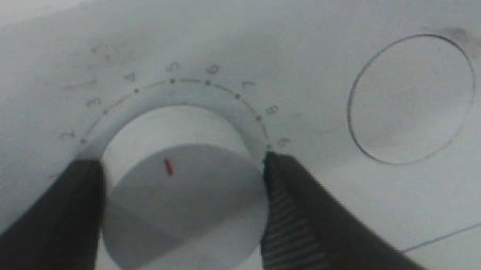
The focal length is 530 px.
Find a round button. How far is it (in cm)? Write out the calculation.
Pixel: (412, 98)
Edge pixels: (356, 143), (467, 55)
Span in pixels = √((467 − 356)² + (143 − 55)²) = 142 px
True span ≈ 3.5 cm
Depth = focal length × true span / span in pixels = 530 × 3.5 / 142 = 13.1 cm
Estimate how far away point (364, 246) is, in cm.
8.1
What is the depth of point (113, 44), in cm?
11.4
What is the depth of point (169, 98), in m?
0.119
